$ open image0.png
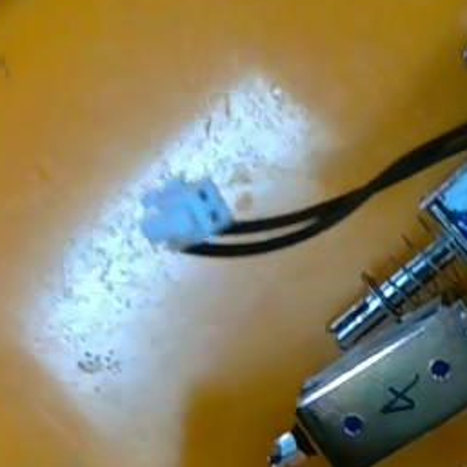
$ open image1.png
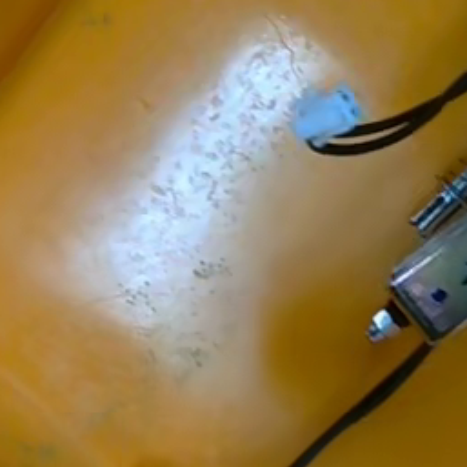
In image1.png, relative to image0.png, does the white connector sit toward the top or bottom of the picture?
top
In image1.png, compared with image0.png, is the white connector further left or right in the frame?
right
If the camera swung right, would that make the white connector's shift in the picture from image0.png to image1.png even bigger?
no
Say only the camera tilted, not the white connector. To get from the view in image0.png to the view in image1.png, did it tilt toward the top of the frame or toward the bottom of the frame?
toward the bottom of the frame
